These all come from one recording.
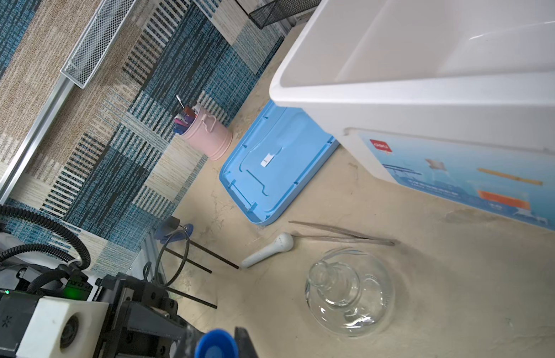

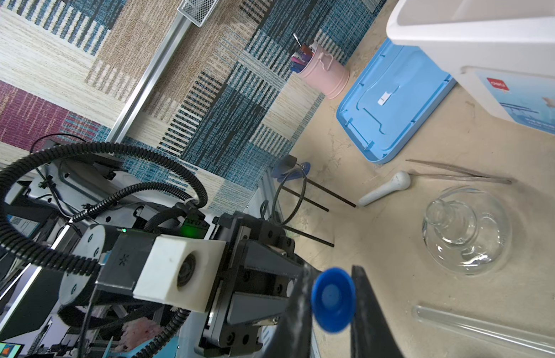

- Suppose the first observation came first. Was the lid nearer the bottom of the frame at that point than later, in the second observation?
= yes
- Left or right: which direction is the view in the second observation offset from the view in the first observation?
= left
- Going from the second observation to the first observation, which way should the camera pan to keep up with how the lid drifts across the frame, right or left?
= left
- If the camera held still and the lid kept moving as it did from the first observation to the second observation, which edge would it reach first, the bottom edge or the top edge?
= the top edge
